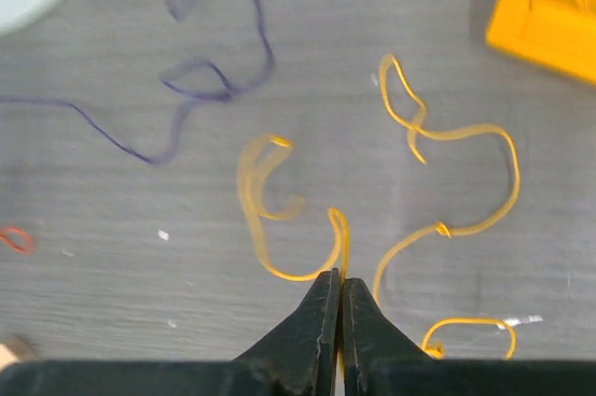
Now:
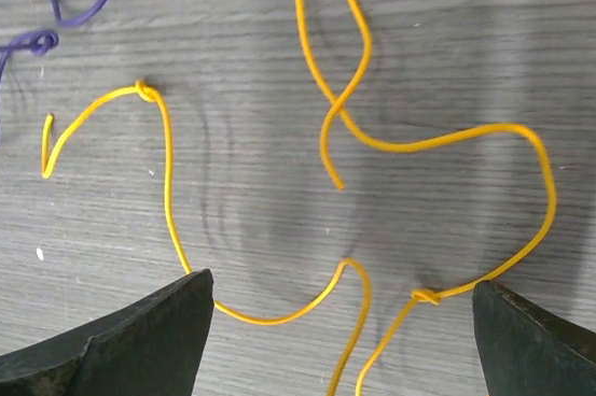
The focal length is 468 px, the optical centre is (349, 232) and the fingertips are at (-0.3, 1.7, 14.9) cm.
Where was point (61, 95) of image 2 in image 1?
[214, 133]
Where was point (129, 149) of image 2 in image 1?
[251, 162]
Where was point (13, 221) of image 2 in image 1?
[150, 213]
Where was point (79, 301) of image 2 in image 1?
[182, 270]
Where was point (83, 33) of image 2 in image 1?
[239, 98]
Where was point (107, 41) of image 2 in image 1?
[251, 103]
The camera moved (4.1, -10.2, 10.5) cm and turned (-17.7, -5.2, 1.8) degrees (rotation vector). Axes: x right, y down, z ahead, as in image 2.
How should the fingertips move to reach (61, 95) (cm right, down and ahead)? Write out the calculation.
Match in image 1: (214, 133)
Lens distortion: small
Without the rotation = (214, 133) rotated by (17.7, 5.2, -1.8) degrees = (240, -25)
Disparity in x = 240 - 61 = 179 px
Pixels from centre = 240 - 349 = -109 px
Depth = (focal length * move right - pixels from centre * move ahead) / disparity = (468 * 4.1 - (-109) * 10.5) / 179 = (1918.8 - (-1144.5)) / 179 = 3063.3 / 179 = 17.1 cm
Right of the camera: about -10.7 cm
Down from the camera: about -5.1 cm
Offset = (right, down, depth) - fingertips = (-10.7, -5.1, 17.1) - (-0.3, 1.7, 14.9) = (-10.4, -6.8, 2.2) cm
Between the fingers? no
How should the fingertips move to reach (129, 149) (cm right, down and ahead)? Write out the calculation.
Match in image 1: (251, 162)
Lens distortion: small
Without the rotation = (251, 162) rotated by (17.7, 5.2, -1.8) degrees = (283, 7)
Disparity in x = 283 - 129 = 154 px
Pixels from centre = 283 - 349 = -66 px
Depth = (focal length * move right - pixels from centre * move ahead) / disparity = (468 * 4.1 - (-66) * 10.5) / 154 = (1918.8 - (-693)) / 154 = 2611.8 / 154 = 17.0 cm
Right of the camera = (x - centre x) * depth / focal length = (129 - 349) * 17.0 / 468 = -8.0 cm
Down from the camera = (y - centre y) * depth / focal length = (149 - 232) * 17.0 / 468 = -3.0 cm
Offset = (right, down, depth) - fingertips = (-8.0, -3.0, 17.0) - (-0.3, 1.7, 14.9) = (-7.7, -4.7, 2.1) cm
Between the fingers? no
